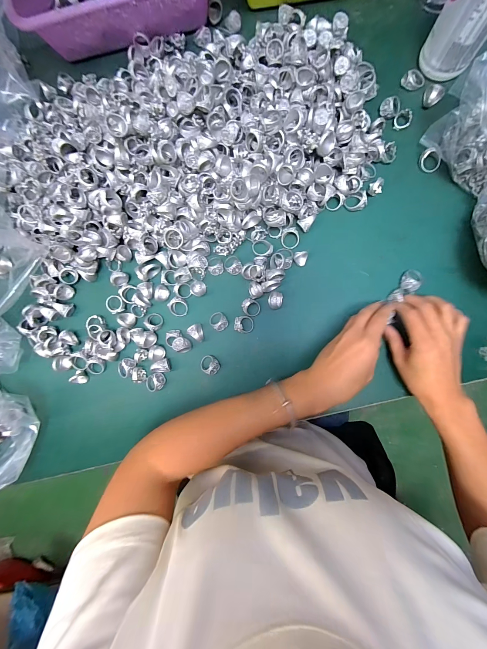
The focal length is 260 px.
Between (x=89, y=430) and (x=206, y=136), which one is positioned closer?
(x=206, y=136)

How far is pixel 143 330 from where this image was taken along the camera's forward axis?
1.248 feet

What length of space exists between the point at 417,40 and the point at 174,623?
2.251 feet

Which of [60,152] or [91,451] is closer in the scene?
[60,152]

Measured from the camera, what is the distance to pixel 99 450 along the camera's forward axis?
0.39m

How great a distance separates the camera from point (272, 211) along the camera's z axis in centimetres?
36.7

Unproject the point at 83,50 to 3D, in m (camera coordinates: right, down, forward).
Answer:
(-0.254, -0.434, 0.409)

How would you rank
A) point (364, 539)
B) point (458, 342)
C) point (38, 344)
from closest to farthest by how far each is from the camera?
point (364, 539)
point (458, 342)
point (38, 344)

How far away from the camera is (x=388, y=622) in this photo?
0.15 metres

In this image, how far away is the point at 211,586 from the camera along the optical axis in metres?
0.17

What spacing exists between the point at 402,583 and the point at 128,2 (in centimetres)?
71.8

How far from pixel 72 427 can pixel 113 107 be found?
470 millimetres

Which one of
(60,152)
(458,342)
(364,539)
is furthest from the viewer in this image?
(60,152)

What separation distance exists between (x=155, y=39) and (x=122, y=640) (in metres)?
0.68

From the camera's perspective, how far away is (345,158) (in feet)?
1.10

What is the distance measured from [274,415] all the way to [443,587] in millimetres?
163

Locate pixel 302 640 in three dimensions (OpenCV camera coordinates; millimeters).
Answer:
(33, 177, 145)

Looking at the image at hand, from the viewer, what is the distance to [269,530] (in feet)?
0.62

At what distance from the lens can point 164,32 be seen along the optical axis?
0.39 m

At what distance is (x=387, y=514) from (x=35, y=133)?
64.9cm

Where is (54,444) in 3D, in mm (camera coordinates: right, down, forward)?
(-283, 180, 387)

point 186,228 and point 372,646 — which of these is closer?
point 372,646

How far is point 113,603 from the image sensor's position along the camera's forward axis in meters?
0.18
